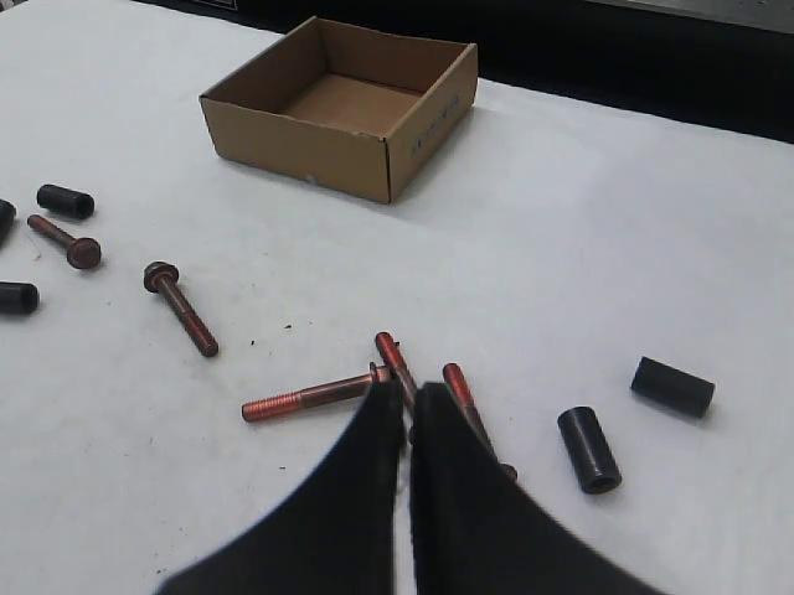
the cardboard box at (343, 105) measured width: 7 inches
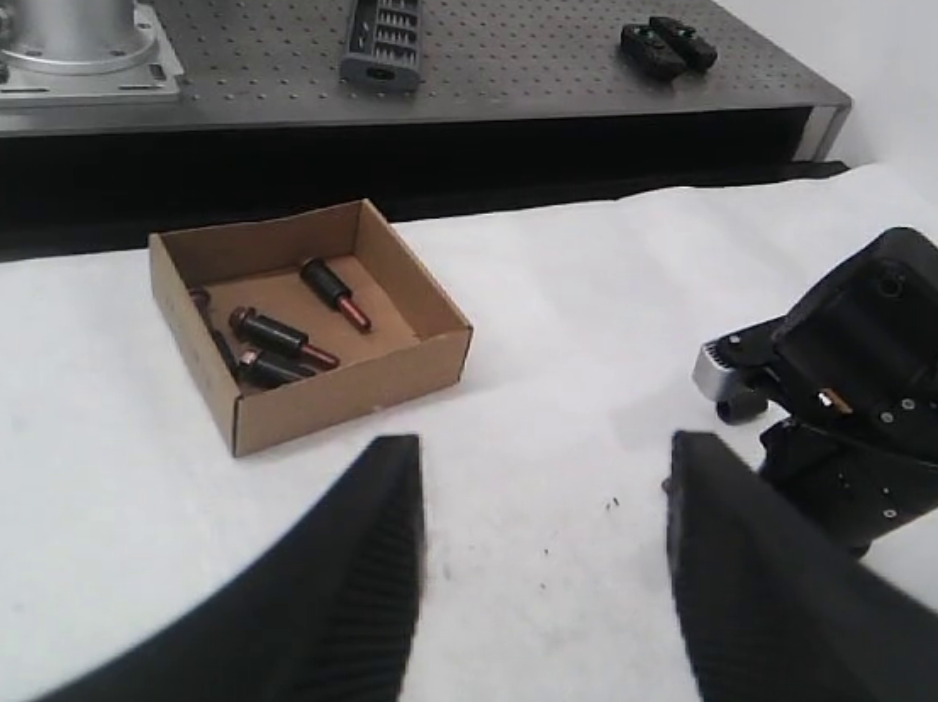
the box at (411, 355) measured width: 6 inches
